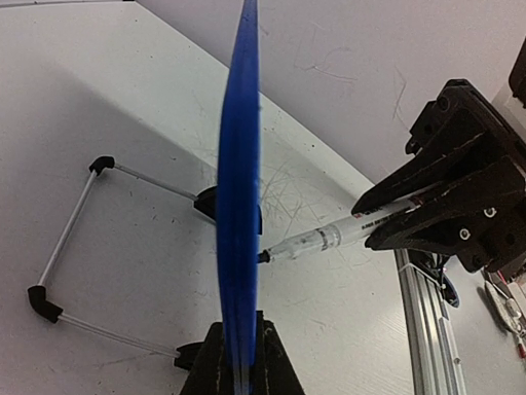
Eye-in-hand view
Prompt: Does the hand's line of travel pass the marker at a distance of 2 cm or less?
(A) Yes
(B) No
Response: (B)

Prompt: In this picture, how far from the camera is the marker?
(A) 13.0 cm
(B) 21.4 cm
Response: (A)

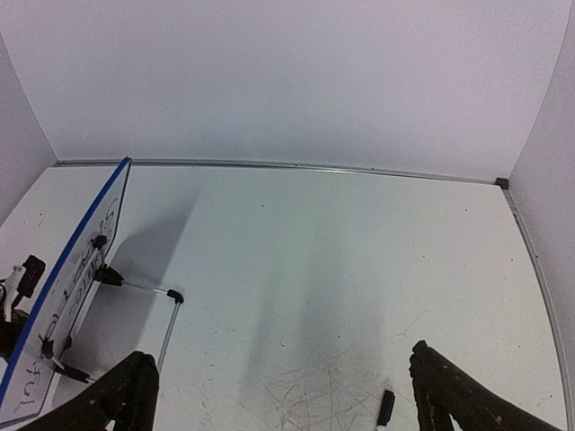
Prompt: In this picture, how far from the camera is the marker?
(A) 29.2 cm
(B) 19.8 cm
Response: (A)

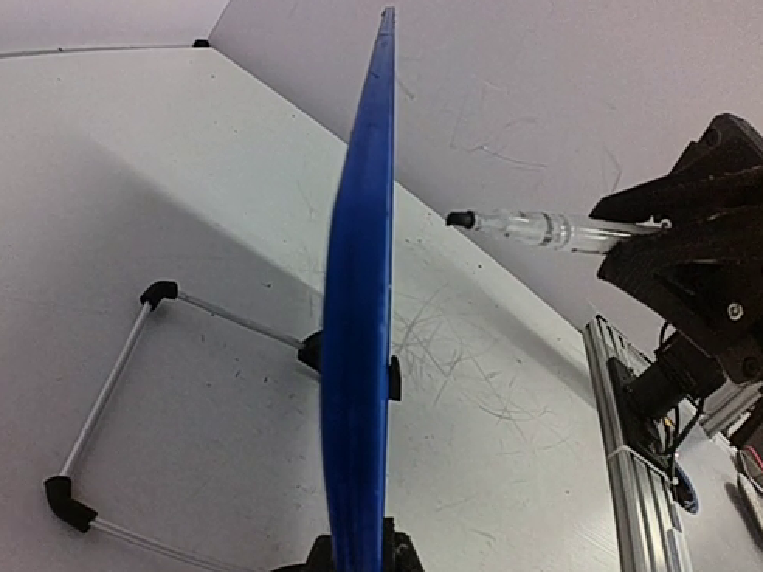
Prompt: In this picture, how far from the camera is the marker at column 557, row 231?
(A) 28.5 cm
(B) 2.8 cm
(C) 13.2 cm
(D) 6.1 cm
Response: (C)

